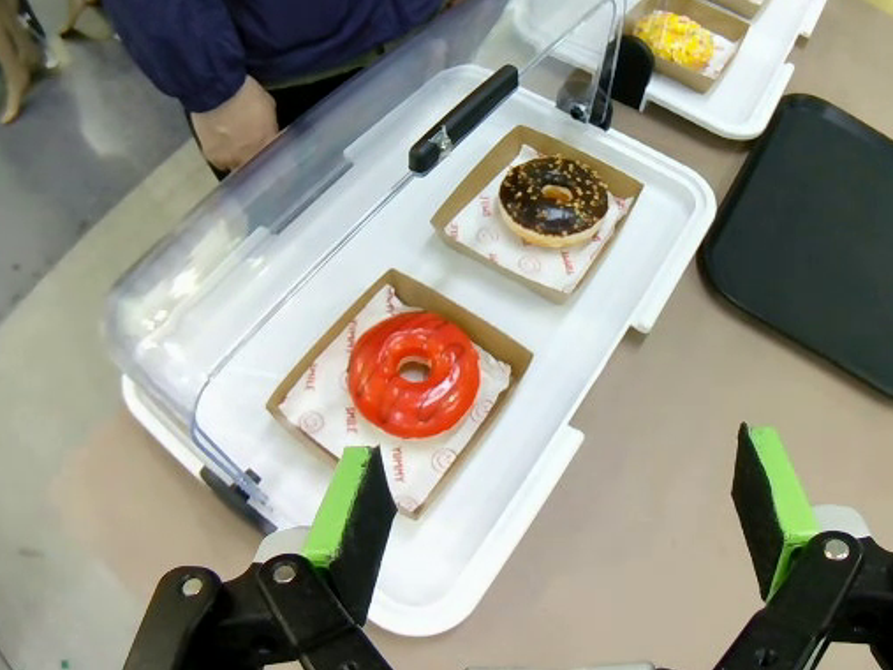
**Question:** Which way should a virtual pan shift the view, left or right, so that the black tray located at column 835, row 237 drifts toward the edge?
(A) left
(B) right
**Answer:** A

**Question:** Which side of the frame, right or left, is free of the black tray located at column 835, row 237?
(A) right
(B) left
**Answer:** B

